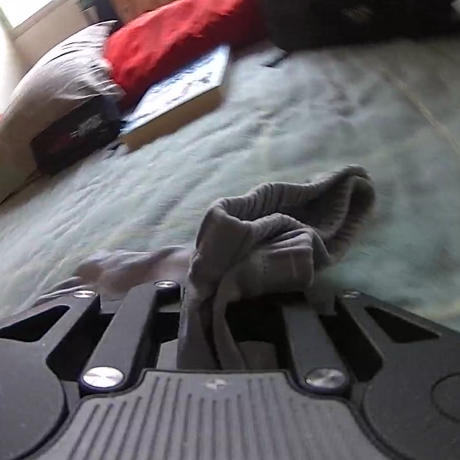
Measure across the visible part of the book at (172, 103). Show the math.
True size ≈ 19.7 cm
Edges: (119, 135), (226, 72)
Size in pixels = √((226 - 119)² + (135 - 72)²) = 124 px
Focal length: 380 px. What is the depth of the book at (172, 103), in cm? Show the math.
Distance from the camera = focal length · true size / size in pixels = 380 · 19.7 / 124 = 60.4 cm
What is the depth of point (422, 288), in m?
0.171
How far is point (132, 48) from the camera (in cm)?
93.0
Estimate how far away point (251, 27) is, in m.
0.729
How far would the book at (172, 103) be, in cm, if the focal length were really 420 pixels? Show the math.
Distance from the camera = focal length · true size / size in pixels = 420 · 19.7 / 124 = 66.7 cm
